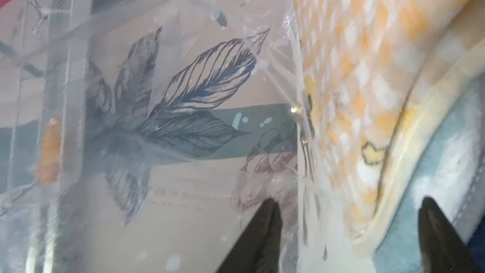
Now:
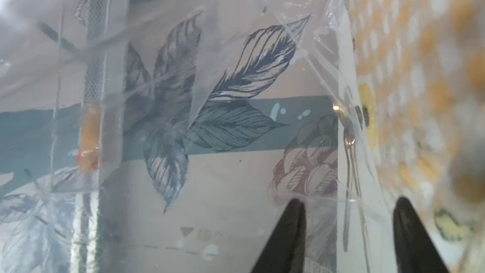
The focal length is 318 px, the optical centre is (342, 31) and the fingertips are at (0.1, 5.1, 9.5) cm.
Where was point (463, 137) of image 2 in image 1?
[358, 89]
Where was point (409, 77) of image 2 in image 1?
[330, 57]
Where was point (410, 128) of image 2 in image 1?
[332, 95]
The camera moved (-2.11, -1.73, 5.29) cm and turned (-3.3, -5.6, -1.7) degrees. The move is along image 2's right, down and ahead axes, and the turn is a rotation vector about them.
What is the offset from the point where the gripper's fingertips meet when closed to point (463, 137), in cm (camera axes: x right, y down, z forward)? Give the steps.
Same point in image 1: (358, 89)
Lens distortion: small
Corrected for the turn = (358, 89) rotated by (3.3, 5.6, 1.7) degrees = (388, 72)
Shift in x = 388 − 463 = -75 px
Pixels from centre = 388 − 342 = 46 px
Depth = (focal length × move right − pixels from centre × move ahead) ÷ shift = (318 × (-2.11) − 46 × 5.29) ÷ (-75) = (-670.98 − 243.34) ÷ (-75) = -914.32 ÷ (-75) = 12.2 cm
Right of the camera ≈ 4.6 cm
Down from the camera ≈ 3.8 cm
From the fingertips = (right, down, depth) − fingertips = (4.6, 3.8, 12.2) − (0.1, 5.1, 9.5) = (4.5, -1.3, 2.7) cm
Between the fingers? no
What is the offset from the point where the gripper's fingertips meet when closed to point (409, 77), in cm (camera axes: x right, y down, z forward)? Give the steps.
Same point in image 1: (330, 57)
Lens distortion: small
Corrected for the turn = (330, 57) rotated by (3.3, 5.6, 1.7) degrees = (361, 39)
Shift in x = 361 − 409 = -48 px
Pixels from centre = 361 − 342 = 19 px
Depth = (focal length × move right − pixels from centre × move ahead) ÷ shift = (318 × (-2.11) − 19 × 5.29) ÷ (-48) = (-670.98 − 100.51) ÷ (-48) = -771.49 ÷ (-48) = 16.1 cm
Right of the camera = (x − centre x) × depth ÷ focal length = (409 − 342) × 16.1 ÷ 318 = 3.4 cm
Down from the camera = (y − centre y) × depth ÷ focal length = (77 − 31) × 16.1 ÷ 318 = 2.3 cm
From the fingertips = (right, down, depth) − fingertips = (3.4, 2.3, 16.1) − (0.1, 5.1, 9.5) = (3.3, -2.8, 6.6) cm
Between the fingers? no
